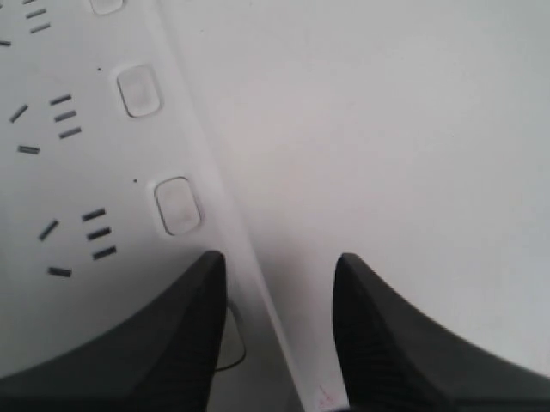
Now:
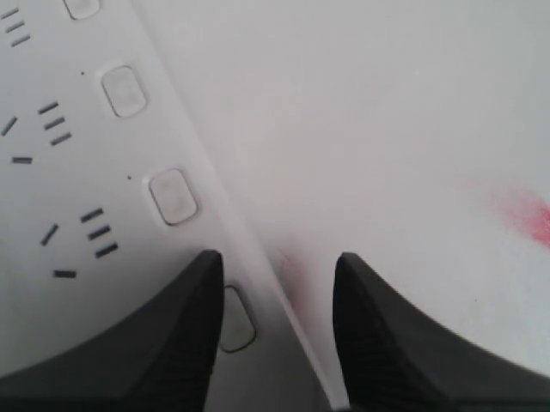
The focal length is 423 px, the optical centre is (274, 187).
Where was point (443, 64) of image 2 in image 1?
[528, 219]
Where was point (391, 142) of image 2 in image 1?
[467, 297]
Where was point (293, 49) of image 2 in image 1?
[373, 179]
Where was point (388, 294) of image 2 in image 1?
on the gripper
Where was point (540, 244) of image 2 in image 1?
out of view
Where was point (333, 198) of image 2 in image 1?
hidden
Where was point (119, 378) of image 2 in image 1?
on the gripper
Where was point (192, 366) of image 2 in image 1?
on the gripper
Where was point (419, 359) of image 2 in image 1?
on the gripper
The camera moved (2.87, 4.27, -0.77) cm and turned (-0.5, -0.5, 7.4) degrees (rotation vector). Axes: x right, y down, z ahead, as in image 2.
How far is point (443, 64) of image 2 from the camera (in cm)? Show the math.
In image 1: (528, 219)
Lens distortion: small
With the camera's turn undone = (528, 219) rotated by (0.5, 0.5, -7.4) degrees = (535, 182)
Shift in y = 182 - 64 = 118 px
Pixels from centre = 182 - 187 = -5 px
Depth = (focal length * move down - pixels from centre * move ahead) / shift = (423 * 4.27 - (-5) * (-0.77)) / 118 = (1806.21 - 3.85) / 118 = 1802.36 / 118 = 15.3 cm
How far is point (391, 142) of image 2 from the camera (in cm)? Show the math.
In image 1: (467, 297)
Lens distortion: small
With the camera's turn undone = (467, 297) rotated by (0.5, 0.5, -7.4) degrees = (483, 267)
Shift in y = 267 - 142 = 125 px
Pixels from centre = 267 - 187 = 80 px
Depth = (focal length * move down - pixels from centre * move ahead) / shift = (423 * 4.27 - 80 * (-0.77)) / 125 = (1806.21 - (-61.6)) / 125 = 1867.81 / 125 = 14.9 cm
